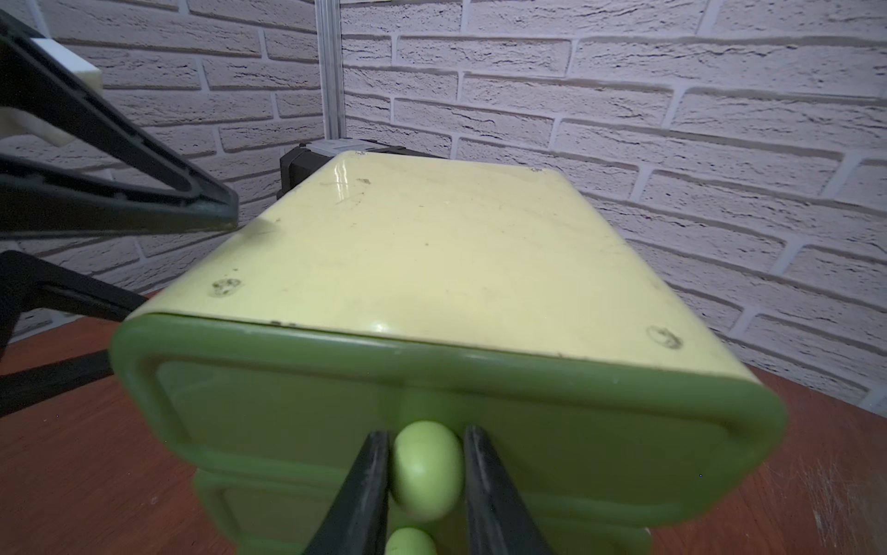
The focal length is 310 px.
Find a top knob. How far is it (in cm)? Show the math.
Position in the image: (425, 471)
Endpoints: (392, 472), (464, 472)
Apparent size = 464 - 392 = 72 px
Physical size: about 1.8 cm
Depth = focal length * physical size / apparent size = 310 * 1.8 / 72 = 7.8 cm
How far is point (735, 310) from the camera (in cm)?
42.3
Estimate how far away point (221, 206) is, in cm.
13.4
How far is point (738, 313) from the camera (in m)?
0.422
